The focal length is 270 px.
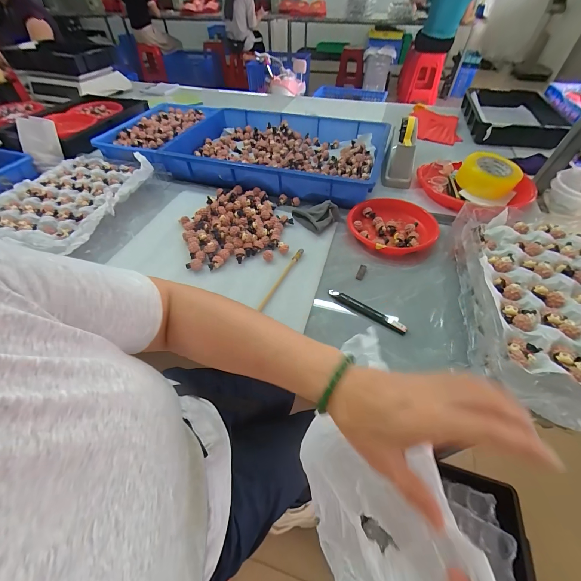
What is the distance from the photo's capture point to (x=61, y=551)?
13.6cm

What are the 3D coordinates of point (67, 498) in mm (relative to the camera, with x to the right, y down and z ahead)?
(-120, 112, 147)

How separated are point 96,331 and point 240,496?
14.98 inches

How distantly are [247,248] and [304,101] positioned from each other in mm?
1162

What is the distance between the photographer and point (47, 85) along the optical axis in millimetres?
1212

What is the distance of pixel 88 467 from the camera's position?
15.9 cm

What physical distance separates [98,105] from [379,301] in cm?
133.3

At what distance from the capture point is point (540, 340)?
31.7 centimetres

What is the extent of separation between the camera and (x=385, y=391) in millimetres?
200

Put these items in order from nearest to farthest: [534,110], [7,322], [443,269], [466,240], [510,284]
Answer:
[7,322], [510,284], [466,240], [443,269], [534,110]

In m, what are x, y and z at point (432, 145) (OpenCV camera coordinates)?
(0.465, -0.476, 0.894)

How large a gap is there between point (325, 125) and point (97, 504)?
991 millimetres

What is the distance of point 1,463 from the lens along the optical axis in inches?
4.91

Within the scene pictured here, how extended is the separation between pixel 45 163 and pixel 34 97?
0.83 m

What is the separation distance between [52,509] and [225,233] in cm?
46.8

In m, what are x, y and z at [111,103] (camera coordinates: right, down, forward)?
(-0.716, -0.750, 1.092)

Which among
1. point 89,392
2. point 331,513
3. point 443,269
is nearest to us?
point 89,392

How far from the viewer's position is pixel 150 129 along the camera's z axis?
0.85 m

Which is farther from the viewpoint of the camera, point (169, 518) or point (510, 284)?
point (510, 284)

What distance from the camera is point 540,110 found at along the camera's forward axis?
105.4 cm

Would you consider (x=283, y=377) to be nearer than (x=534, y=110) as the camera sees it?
Yes

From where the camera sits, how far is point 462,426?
17.8 centimetres

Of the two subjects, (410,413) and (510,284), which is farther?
(510,284)
